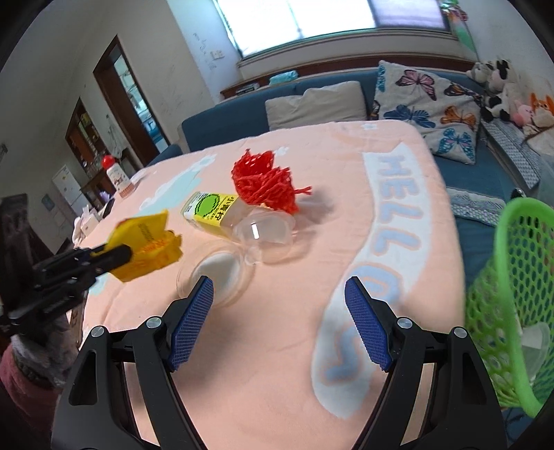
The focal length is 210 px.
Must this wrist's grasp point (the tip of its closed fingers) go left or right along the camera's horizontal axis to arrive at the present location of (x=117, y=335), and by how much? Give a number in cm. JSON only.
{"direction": "left", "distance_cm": 7.3}

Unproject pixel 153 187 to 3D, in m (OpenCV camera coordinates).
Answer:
(-0.411, -0.115, 0.604)

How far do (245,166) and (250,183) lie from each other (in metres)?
0.02

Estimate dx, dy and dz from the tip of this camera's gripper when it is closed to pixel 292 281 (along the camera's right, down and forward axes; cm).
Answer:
(1.2, 2.4, 8.4)

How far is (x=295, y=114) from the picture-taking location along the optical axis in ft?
3.49

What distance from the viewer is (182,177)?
555 millimetres

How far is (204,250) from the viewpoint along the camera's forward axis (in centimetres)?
29.4

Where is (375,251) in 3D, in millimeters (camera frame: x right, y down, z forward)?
(101, 29, 205)

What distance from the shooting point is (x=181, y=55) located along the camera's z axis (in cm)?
116.9

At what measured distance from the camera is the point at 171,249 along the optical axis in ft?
0.66

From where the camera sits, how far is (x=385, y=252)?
0.655 ft

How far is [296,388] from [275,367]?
28 mm

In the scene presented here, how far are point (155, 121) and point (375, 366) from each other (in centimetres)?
241.8

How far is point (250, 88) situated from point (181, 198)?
4.253 feet

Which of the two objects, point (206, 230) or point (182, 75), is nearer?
point (206, 230)

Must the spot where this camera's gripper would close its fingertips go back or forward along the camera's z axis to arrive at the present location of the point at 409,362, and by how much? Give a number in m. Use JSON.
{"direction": "back", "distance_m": 0.078}

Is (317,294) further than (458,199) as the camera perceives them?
No

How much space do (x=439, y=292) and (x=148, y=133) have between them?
3.15 metres

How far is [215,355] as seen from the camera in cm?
17.5

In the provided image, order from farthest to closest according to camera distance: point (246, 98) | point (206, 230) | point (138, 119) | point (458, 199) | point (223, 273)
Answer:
1. point (138, 119)
2. point (246, 98)
3. point (458, 199)
4. point (206, 230)
5. point (223, 273)

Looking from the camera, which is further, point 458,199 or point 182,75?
point 182,75

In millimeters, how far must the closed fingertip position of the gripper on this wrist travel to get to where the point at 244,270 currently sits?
124

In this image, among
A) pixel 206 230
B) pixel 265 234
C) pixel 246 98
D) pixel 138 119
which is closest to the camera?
pixel 265 234

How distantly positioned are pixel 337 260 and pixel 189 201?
0.798ft

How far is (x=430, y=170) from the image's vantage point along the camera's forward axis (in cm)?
25.8

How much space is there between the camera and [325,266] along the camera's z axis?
0.21 metres

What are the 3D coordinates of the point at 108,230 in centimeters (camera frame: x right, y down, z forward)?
(-54.1, 2.5, 51.6)
